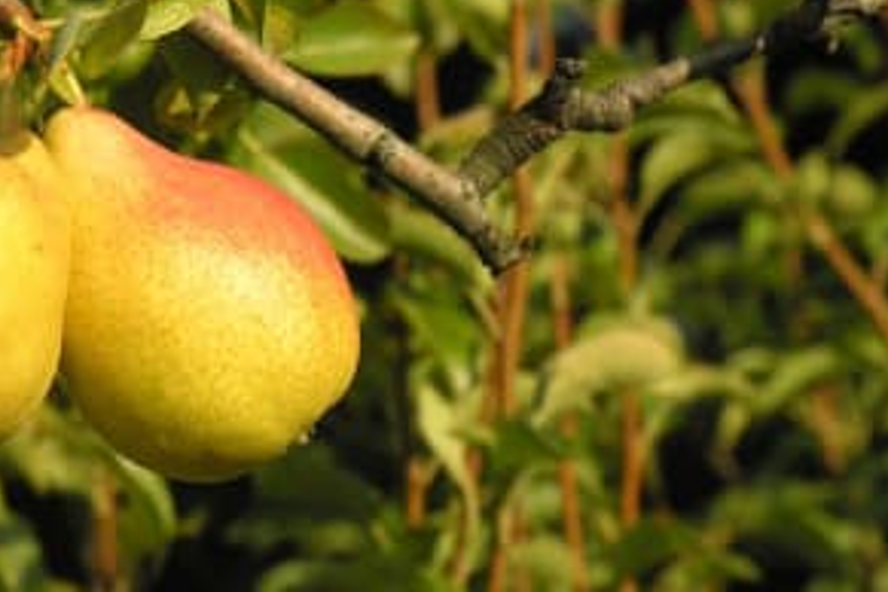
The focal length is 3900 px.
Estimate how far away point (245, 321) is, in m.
0.858
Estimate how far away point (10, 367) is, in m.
0.837
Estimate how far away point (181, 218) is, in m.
0.868
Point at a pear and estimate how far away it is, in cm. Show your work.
Location: (193, 303)
Edge pixels: (83, 108), (276, 456)
Size in pixels = √((276 − 83)² + (456 − 108)²) = 398 px
Real size ≈ 8.8 cm
Distance = focal length × real size / size in pixels = 3900 × 8.8 / 398 = 86.2 cm
